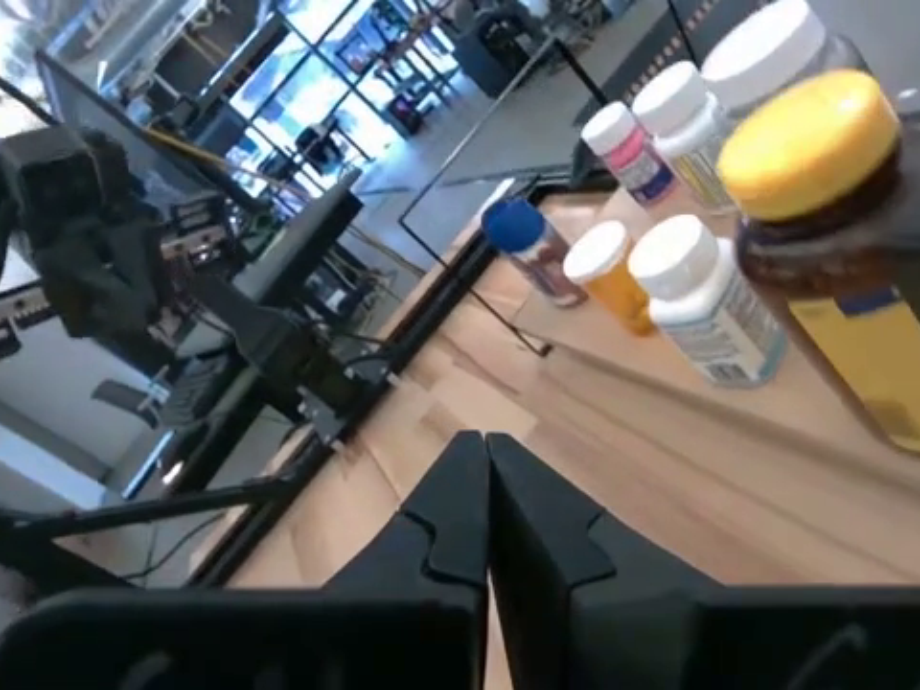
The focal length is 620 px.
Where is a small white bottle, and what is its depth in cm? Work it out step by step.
Pixel: (710, 313)
Endpoints: (660, 225), (752, 386)
Span in pixels = √((752 − 660)² + (386 − 225)²) = 185 px
Real span ≈ 9.2 cm
Depth = focal length × real span ÷ span in pixels = 620 × 9.2 ÷ 185 = 30.8 cm
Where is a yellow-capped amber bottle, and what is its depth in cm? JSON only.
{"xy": [825, 161], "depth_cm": 17.1}
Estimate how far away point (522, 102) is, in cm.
401.7
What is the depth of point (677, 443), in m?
0.386
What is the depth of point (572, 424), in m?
0.475
